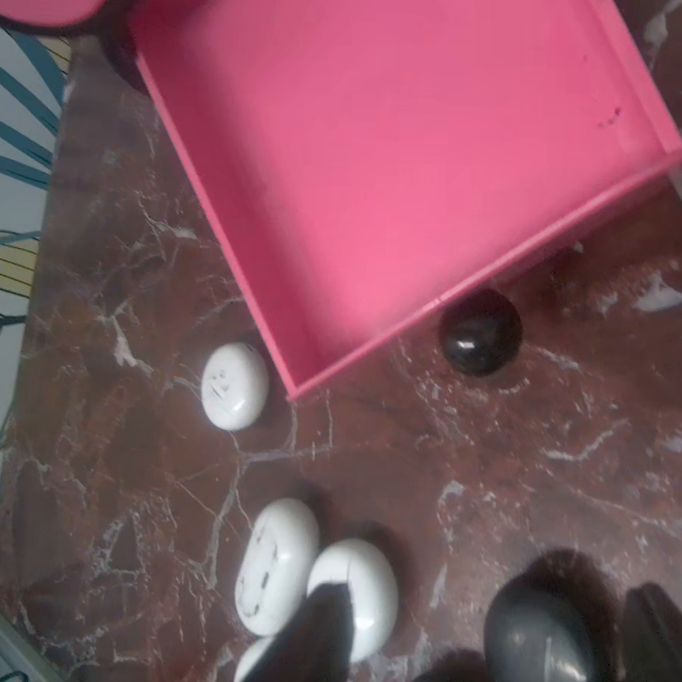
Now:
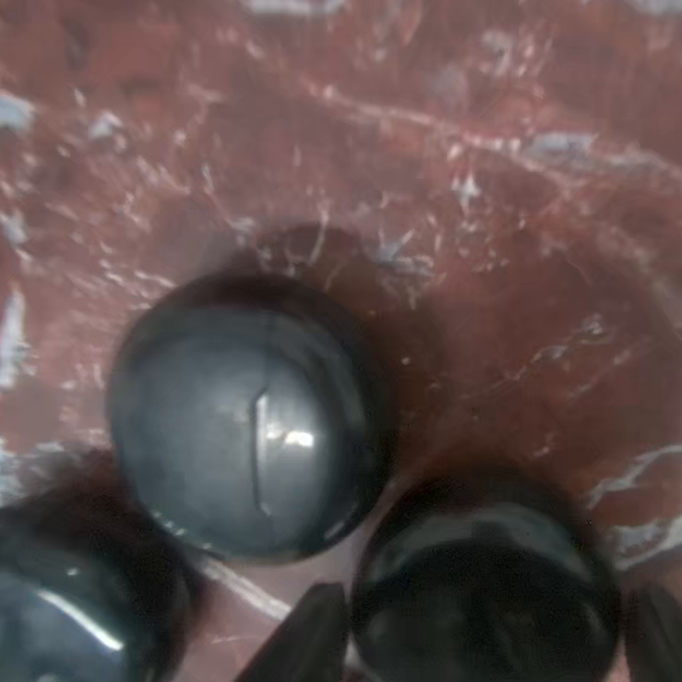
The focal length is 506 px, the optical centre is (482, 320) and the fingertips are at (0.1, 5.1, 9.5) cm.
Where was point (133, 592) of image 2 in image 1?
out of view
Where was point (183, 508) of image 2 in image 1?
out of view
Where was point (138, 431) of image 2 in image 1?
[497, 644]
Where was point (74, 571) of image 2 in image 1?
out of view
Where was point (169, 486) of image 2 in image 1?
[507, 675]
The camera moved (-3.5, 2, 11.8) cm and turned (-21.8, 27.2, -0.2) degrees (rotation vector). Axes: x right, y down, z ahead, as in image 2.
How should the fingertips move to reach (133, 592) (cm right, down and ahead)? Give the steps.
In image 1: out of view, so can't triangulate
Depth: about 9.8 cm
Right of the camera: about -6.7 cm
Down from the camera: about 4.9 cm
Offset = (right, down, depth) - fingertips = (-6.7, 4.9, 9.8) - (0.1, 5.1, 9.5) = (-6.8, -0.2, 0.3) cm
Between the fingers? no
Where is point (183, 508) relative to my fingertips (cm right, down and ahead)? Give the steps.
In image 1: out of view, so can't triangulate
Depth: about 8.4 cm
Right of the camera: about -5.0 cm
Down from the camera: about 2.9 cm
Offset = (right, down, depth) - fingertips = (-5.0, 2.9, 8.4) - (0.1, 5.1, 9.5) = (-5.1, -2.2, -1.1) cm
Between the fingers? no
